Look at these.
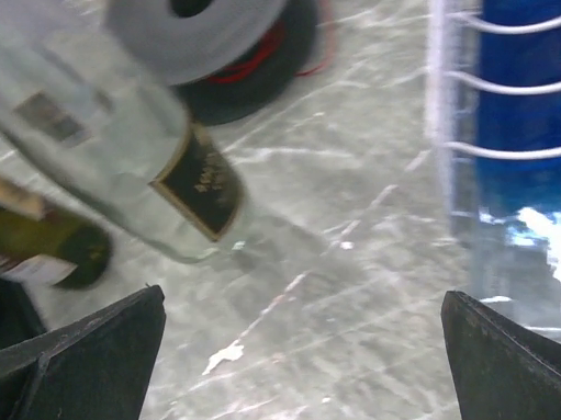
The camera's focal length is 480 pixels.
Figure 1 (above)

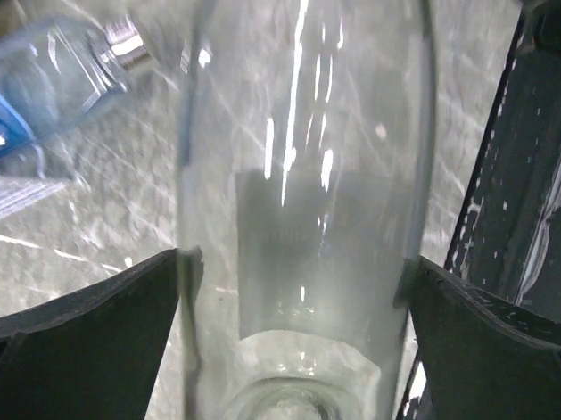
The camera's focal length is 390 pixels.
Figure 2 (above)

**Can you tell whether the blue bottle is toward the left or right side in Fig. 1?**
right

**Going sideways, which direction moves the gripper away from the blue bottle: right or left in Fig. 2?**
right

